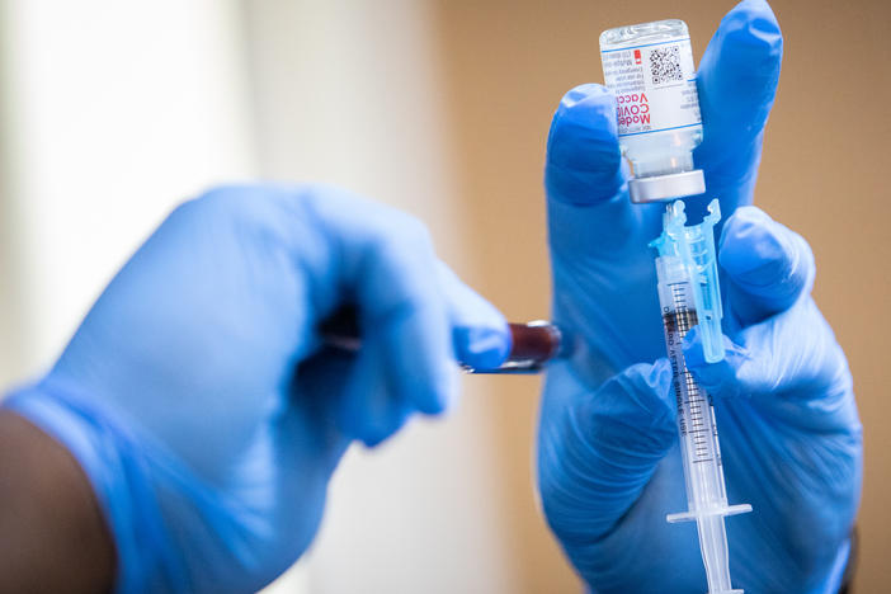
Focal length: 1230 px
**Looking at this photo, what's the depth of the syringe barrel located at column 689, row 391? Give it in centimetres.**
34.1

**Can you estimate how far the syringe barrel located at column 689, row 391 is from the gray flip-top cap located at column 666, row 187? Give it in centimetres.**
5.8

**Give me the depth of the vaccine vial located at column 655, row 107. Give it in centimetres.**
32.5

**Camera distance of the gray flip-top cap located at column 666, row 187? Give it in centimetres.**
32.8

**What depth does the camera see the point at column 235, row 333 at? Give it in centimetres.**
27.5

